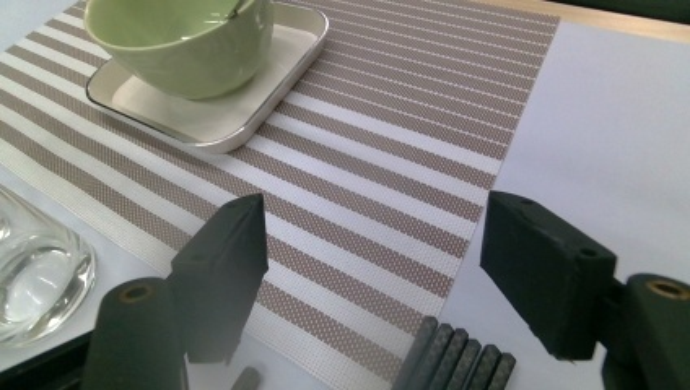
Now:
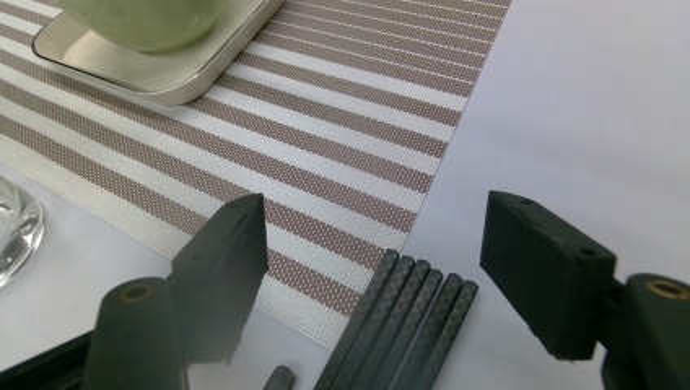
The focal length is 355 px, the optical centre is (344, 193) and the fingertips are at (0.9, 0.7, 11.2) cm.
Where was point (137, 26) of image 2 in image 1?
[185, 78]
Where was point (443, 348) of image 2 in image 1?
out of view
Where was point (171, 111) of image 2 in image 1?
[214, 159]
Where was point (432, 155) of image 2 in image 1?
[468, 218]
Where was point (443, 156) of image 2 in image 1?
[479, 220]
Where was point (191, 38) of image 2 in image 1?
[234, 86]
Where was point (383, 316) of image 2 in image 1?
[424, 383]
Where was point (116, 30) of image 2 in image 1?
[165, 81]
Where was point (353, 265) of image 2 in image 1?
[379, 321]
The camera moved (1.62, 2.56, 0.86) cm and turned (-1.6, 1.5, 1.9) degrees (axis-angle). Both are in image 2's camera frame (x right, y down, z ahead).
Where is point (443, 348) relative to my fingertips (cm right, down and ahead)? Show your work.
In image 1: out of view, so can't triangulate
Depth ≈ 13.4 cm
Right of the camera = (x − centre x) × depth / focal length = (443 − 344) × 13.4 / 355 = 3.7 cm
Down from the camera = (y − centre y) × depth / focal length = (348 − 193) × 13.4 / 355 = 5.9 cm
Offset = (right, down, depth) − fingertips = (3.7, 5.9, 13.4) − (0.9, 0.7, 11.2) = (2.8, 5.2, 2.2) cm
Between the fingers? no
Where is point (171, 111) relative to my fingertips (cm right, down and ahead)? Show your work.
In image 1: (214, 159)
Lens distortion: small
Corrected for the turn = (214, 159) rotated by (1.6, -1.5, -1.9) degrees = (202, 153)
Parallax in y = 153 − 111 = 42 px
Pixels from centre = 153 − 193 = -40 px
Depth = (focal length × move down − pixels from centre × move ahead) / parallax = (355 × 2.56 − (-40) × 0.86) / 42 = (908.8 − (-34.4)) / 42 = 943.2 / 42 = 22.5 cm
Right of the camera = (x − centre x) × depth / focal length = (171 − 344) × 22.5 / 355 = -11.0 cm
Down from the camera = (y − centre y) × depth / focal length = (111 − 193) × 22.5 / 355 = -5.2 cm
Offset = (right, down, depth) − fingertips = (-11.0, -5.2, 22.5) − (0.9, 0.7, 11.2) = (-11.9, -5.9, 11.3) cm
Between the fingers? no
